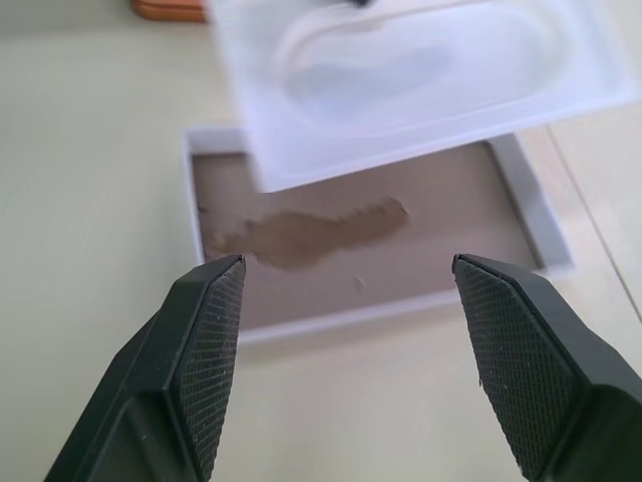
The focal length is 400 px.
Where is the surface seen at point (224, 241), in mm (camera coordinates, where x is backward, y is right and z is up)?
(-183, -42, 0)

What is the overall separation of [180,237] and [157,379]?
13.0 cm

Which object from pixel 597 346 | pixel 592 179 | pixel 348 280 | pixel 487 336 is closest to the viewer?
pixel 597 346

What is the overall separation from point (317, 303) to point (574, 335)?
0.12 metres

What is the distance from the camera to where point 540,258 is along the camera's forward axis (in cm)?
22.0

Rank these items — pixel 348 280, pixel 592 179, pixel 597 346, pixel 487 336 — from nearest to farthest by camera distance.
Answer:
pixel 597 346, pixel 487 336, pixel 348 280, pixel 592 179

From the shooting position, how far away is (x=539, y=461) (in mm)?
66

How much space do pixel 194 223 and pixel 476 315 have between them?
0.14 m

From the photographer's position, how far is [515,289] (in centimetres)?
7.5

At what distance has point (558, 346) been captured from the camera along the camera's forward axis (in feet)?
0.20

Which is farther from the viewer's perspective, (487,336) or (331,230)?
(331,230)

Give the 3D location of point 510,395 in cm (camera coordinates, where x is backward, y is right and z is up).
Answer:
(-7.4, 3.7, -2.9)

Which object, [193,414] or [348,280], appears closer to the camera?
[193,414]

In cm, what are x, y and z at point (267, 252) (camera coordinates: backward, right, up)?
(-18.6, -2.3, -0.6)

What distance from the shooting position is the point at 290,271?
0.605ft

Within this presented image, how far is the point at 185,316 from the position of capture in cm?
6.8

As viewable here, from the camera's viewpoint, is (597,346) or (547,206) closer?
(597,346)

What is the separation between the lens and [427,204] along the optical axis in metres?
0.22

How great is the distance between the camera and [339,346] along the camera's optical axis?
0.558 ft

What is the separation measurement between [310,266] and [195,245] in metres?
0.05

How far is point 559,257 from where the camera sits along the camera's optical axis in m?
0.22

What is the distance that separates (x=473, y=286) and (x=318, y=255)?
10.5 cm

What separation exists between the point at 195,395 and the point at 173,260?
0.396ft
